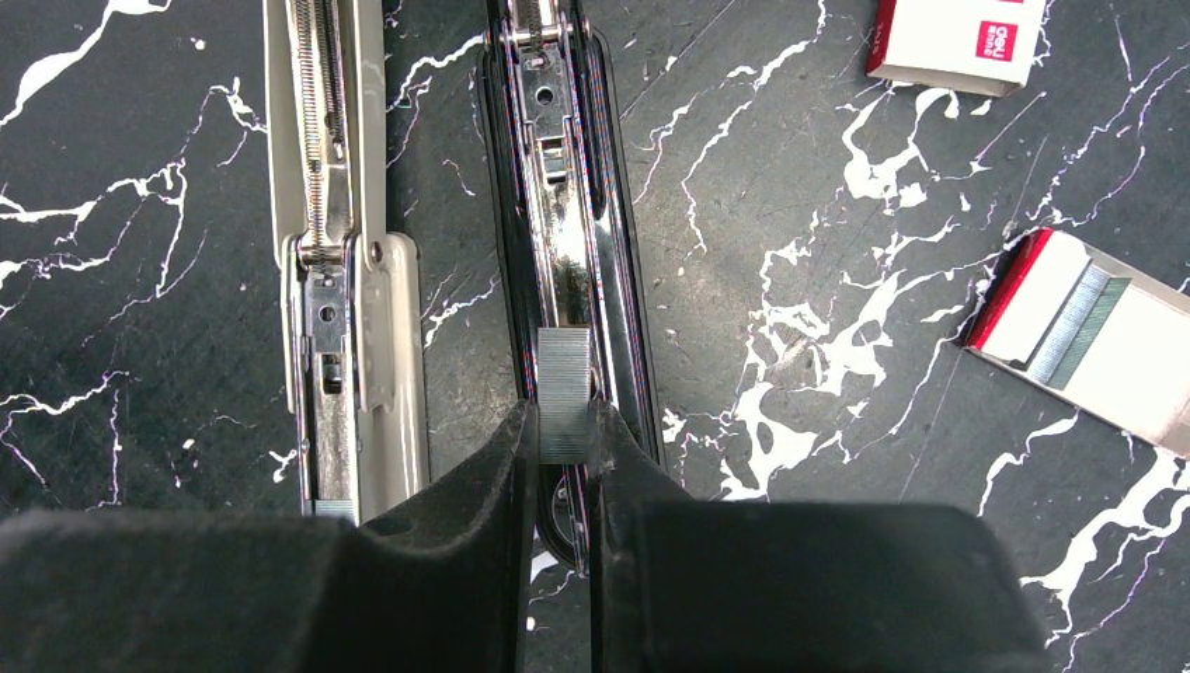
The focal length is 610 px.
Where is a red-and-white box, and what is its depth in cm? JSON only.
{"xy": [947, 42], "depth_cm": 15.9}
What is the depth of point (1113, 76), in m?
0.169
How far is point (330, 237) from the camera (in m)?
0.155
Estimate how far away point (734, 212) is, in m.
0.176
